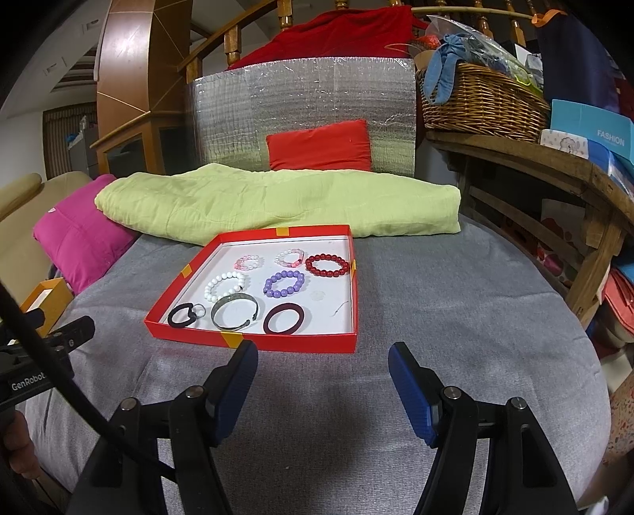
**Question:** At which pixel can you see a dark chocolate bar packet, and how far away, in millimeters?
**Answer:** I can't answer that: there isn't a dark chocolate bar packet in the photo.

**Question:** Measure the green blanket at (277, 202) to point (451, 401), straight line. Answer in a sentence.
**Answer:** The vector from the green blanket at (277, 202) to point (451, 401) has a length of 471 millimeters.

